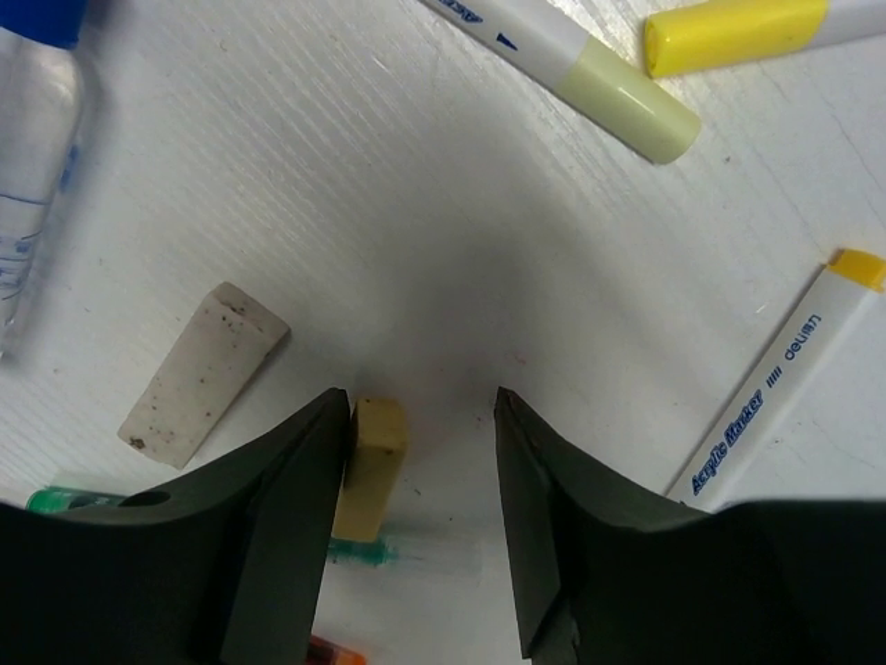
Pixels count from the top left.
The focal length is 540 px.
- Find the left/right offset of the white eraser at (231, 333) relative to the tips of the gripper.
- Around 4.8 cm to the left.
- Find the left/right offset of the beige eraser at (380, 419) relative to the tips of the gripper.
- Around 1.0 cm to the left.
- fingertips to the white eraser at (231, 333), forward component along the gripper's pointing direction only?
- Estimated 0.7 cm.
